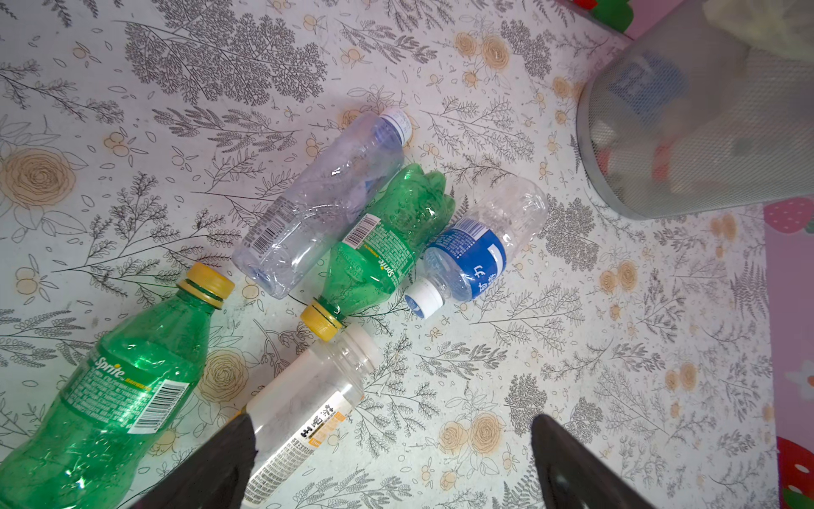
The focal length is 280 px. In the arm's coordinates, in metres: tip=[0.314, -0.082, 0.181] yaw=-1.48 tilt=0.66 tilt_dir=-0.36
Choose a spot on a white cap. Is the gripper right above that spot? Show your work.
White cap: at (394, 113)
Where the gripper would land: (338, 362)
Error right in the picture ≈ 0.046 m
Error up in the picture ≈ 0.197 m
Picture right, in the arm's axes = (cos(yaw), sin(yaw)) = (cos(-1.48), sin(-1.48)) = (0.091, -0.996)
Picture up, in the arm's axes = (-sin(yaw), cos(yaw)) = (0.996, 0.091)
Move = error right × picture right + error up × picture up = 0.046 × (0.091, -0.996) + 0.197 × (0.996, 0.091) = (0.200, -0.028) m
Target = tip + move = (0.314, -0.082) + (0.200, -0.028) = (0.514, -0.110) m
Distance to move = √(0.200² + (-0.028)²) = 0.202 m
Lined up (within 0.02 m)? 0.202 ≥ 0.02, so no
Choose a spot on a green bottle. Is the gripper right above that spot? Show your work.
Green bottle: at (123, 396)
Where the gripper would land: (338, 362)
Error right in the picture ≈ -0.123 m
Error up in the picture ≈ -0.008 m
Picture right, in the arm's axes = (cos(yaw), sin(yaw)) = (cos(-1.48), sin(-1.48)) = (0.091, -0.996)
Picture up, in the arm's axes = (-sin(yaw), cos(yaw)) = (0.996, 0.091)
Move = error right × picture right + error up × picture up = -0.123 × (0.091, -0.996) + (-0.008) × (0.996, 0.091) = (-0.019, 0.122) m
Target = tip + move = (0.314, -0.082) + (-0.019, 0.122) = (0.295, 0.040) m
Distance to move = √((-0.019)² + 0.122²) = 0.123 m
Lined up (within 0.02 m)? 0.123 ≥ 0.02, so no
